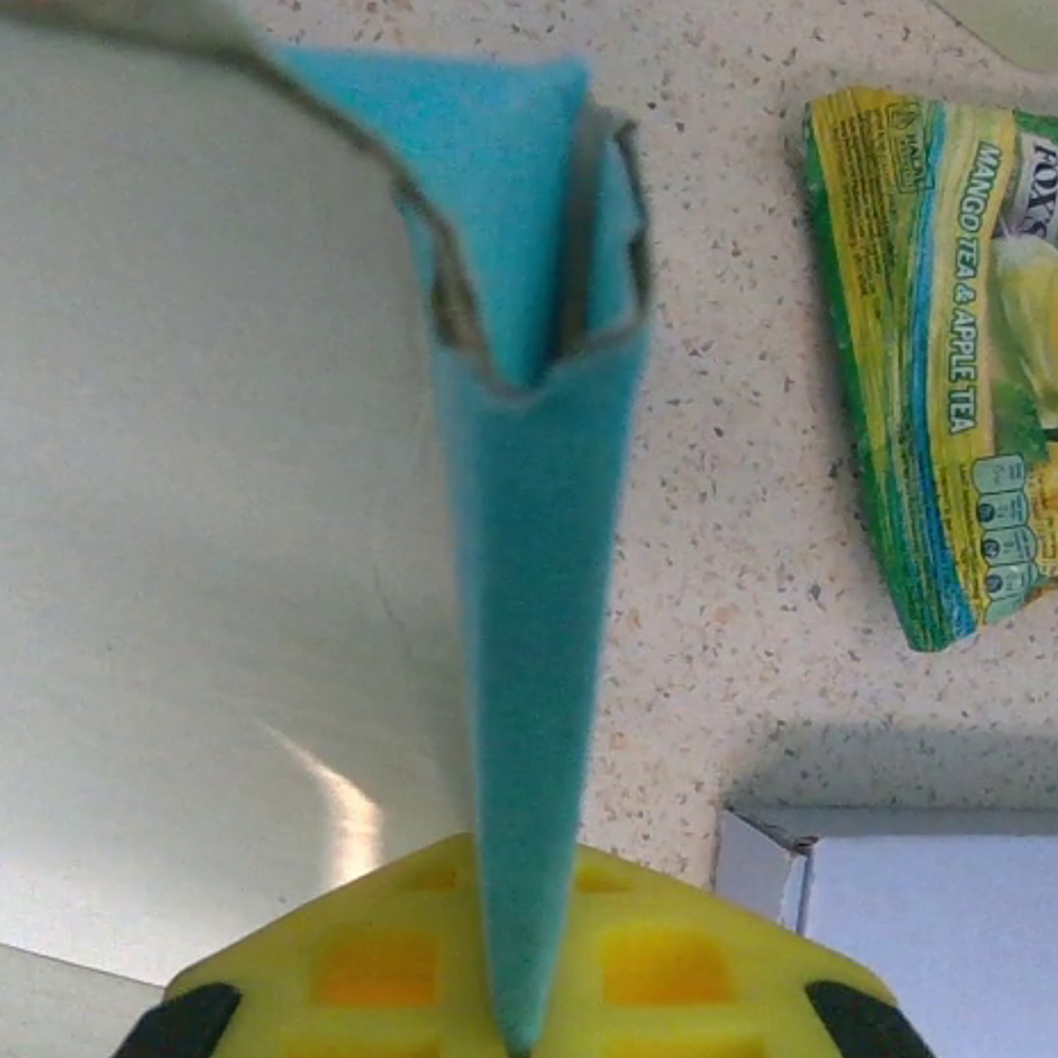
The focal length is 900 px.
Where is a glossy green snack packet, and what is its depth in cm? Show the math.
Pixel: (1029, 267)
Edges: (1020, 112), (1020, 605)
Apparent size = 605 - 112 = 493 px
Real size: about 11.9 cm
Distance from the camera = focal length * real size / apparent size = 900 * 11.9 / 493 = 21.7 cm
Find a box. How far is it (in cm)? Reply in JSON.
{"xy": [1054, 947], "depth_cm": 21.5}
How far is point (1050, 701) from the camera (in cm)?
25.2
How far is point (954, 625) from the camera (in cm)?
21.3
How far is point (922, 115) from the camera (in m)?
0.21
